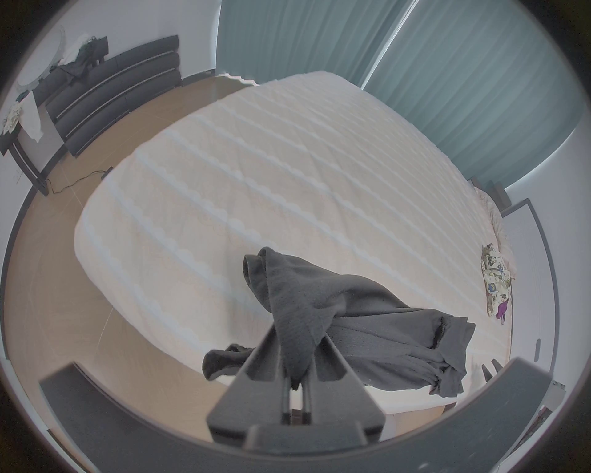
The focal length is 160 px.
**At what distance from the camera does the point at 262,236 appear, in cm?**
The depth is 22.0 centimeters.

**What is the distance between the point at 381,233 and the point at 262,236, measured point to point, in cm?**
Looks like 22.7 centimeters.

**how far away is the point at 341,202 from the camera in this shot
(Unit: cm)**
About 28.9 centimeters from the camera.

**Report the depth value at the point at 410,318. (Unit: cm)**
Approximately 22.2 centimeters.

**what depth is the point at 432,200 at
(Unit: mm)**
Looks like 432 millimeters.

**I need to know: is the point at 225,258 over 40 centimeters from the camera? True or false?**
false

